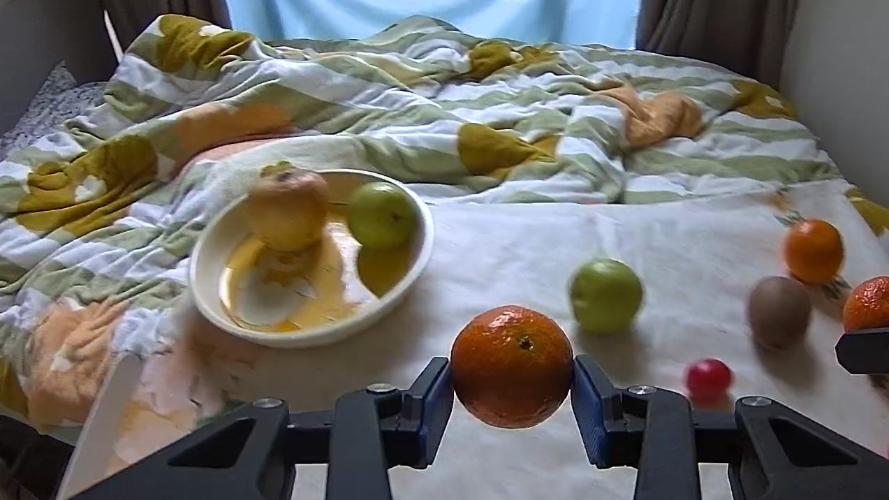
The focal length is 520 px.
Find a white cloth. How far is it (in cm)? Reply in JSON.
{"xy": [688, 244], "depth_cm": 43.6}
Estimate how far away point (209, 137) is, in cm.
82.5
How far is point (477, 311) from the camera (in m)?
0.369
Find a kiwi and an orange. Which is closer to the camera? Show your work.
Kiwi: pixel (779, 311), depth ~ 33.4 cm
Orange: pixel (511, 365), depth ~ 13.3 cm
Compare the depths: 13.3 < 33.4
Closer to the camera: orange
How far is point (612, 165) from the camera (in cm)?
81.7
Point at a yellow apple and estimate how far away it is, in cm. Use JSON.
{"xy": [288, 208], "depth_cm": 36.4}
